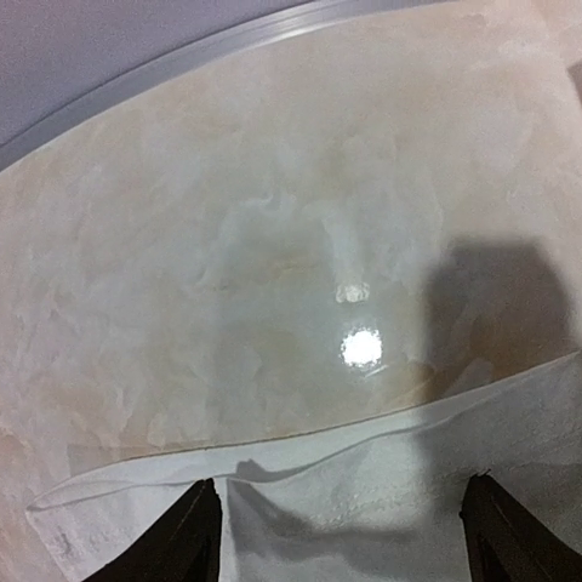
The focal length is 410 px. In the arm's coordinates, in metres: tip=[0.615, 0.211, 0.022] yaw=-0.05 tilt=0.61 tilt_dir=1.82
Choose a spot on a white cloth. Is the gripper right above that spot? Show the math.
White cloth: at (355, 502)
Spot straight below the gripper: (350, 490)
Error right in the picture ~ 0.002 m
Error up in the picture ~ -0.003 m
Picture right, in the arm's axes = (cos(yaw), sin(yaw)) = (cos(-0.05), sin(-0.05)) = (0.999, -0.050)
Picture up, in the arm's axes = (-sin(yaw), cos(yaw)) = (0.050, 0.999)
Move = error right * picture right + error up * picture up = 0.002 * (0.999, -0.050) + (-0.003) * (0.050, 0.999) = (0.002, -0.003) m
Target = tip + move = (0.615, 0.211) + (0.002, -0.003) = (0.617, 0.208) m
Distance to move = sqrt(0.002**2 + (-0.003)**2) = 0.004 m
Lined up (within 0.02 m)? 0.004 < 0.02, so yes
